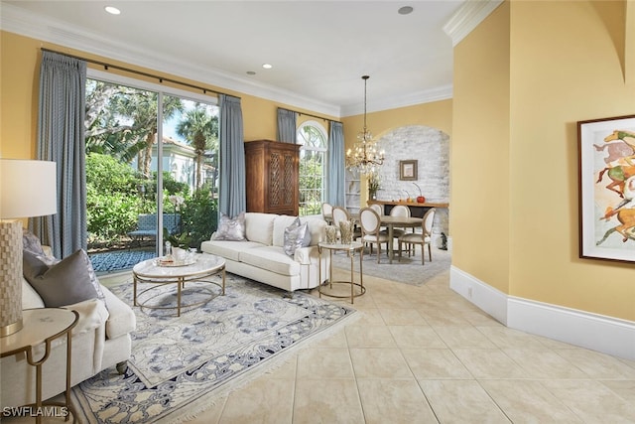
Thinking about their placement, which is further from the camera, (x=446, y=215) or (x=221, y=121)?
(x=446, y=215)

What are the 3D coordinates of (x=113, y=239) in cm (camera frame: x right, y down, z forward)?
(-310, 42, 488)

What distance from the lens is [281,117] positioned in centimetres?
674

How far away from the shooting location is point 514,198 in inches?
120

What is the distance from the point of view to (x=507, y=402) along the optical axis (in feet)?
6.52

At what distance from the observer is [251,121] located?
629 centimetres

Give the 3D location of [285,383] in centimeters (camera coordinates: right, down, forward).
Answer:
(-22, 116, 217)

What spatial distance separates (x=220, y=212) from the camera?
5535 mm

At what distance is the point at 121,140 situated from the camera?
4738mm

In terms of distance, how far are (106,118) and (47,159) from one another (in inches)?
40.3

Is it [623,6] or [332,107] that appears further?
[332,107]

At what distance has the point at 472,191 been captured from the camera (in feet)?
12.3

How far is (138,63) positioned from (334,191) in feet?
16.1

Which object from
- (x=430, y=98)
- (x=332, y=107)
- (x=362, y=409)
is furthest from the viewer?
(x=332, y=107)

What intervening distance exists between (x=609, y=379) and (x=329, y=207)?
5198 millimetres

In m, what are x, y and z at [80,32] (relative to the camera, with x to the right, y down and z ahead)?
(-3.04, -2.31, 4.12)

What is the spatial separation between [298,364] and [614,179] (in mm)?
2890

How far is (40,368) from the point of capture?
1.59 meters

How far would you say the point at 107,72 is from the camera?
446cm

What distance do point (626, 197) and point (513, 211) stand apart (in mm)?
786

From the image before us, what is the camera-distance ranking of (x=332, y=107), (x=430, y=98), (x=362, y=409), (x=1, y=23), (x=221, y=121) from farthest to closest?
(x=332, y=107), (x=430, y=98), (x=221, y=121), (x=1, y=23), (x=362, y=409)

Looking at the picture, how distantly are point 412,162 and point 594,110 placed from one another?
560 centimetres

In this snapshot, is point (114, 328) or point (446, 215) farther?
point (446, 215)
